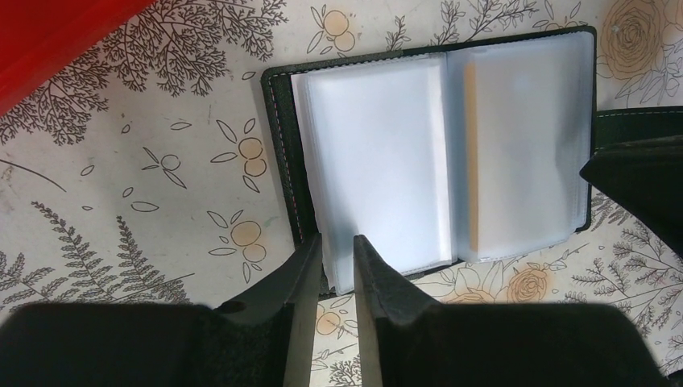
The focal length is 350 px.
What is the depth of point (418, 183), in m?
0.155
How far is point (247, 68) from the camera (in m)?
0.135
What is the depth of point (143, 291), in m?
0.145
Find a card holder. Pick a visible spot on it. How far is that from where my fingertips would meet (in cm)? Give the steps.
Where the fingertips would meet: at (338, 240), depth ≈ 14.9 cm
Card holder: at (442, 131), depth ≈ 15.3 cm
Ahead = object depth - fingertip depth = 15.3 - 14.9 = 0.4 cm
Right of the fingertips ≈ 4.6 cm
Down from the fingertips ≈ -4.8 cm
Straight-line distance = √(ahead² + right² + down²) = √(0.4² + 4.6² + (-4.8)²) = 6.7 cm
